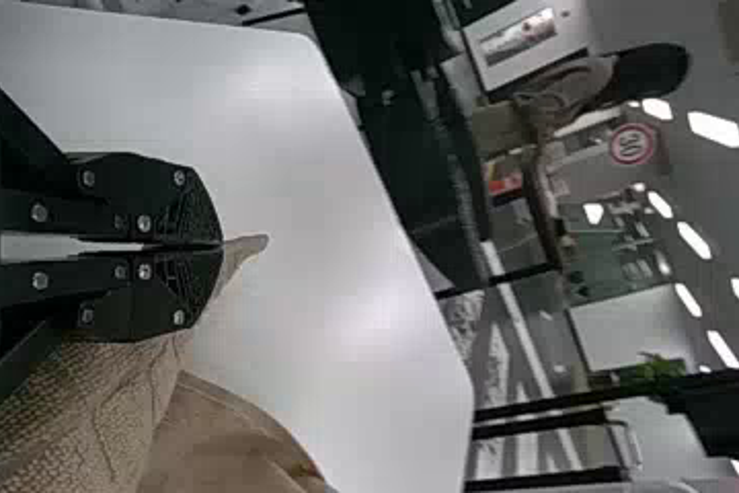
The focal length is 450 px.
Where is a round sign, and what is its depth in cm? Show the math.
Pixel: (633, 142)
Opposite edges: (633, 124), (633, 165)
Size in pixels = 165 - 124 = 41 px
Physical size ≈ 42.2 cm
Depth = focal length × physical size / size in pixels = 450 × 42.2 / 41 = 463.2 cm
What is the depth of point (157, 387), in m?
0.229
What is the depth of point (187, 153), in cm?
32.2
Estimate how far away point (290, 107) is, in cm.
47.8
